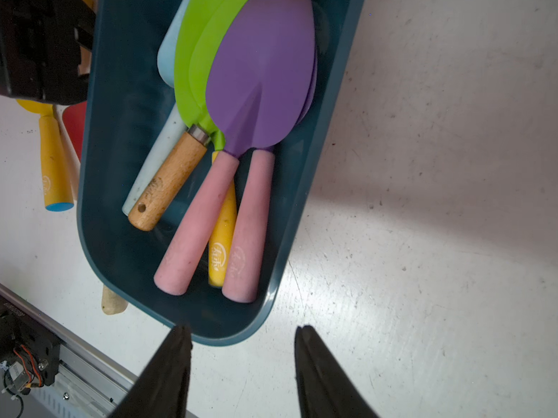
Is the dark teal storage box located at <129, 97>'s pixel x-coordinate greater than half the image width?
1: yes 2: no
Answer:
2
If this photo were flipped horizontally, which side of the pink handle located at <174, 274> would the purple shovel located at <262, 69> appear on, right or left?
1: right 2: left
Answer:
2
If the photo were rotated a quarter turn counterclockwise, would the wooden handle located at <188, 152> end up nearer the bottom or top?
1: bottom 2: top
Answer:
1
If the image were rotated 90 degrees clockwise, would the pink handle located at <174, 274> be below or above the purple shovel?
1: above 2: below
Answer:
1
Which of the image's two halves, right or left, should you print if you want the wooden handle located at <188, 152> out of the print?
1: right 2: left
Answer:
1
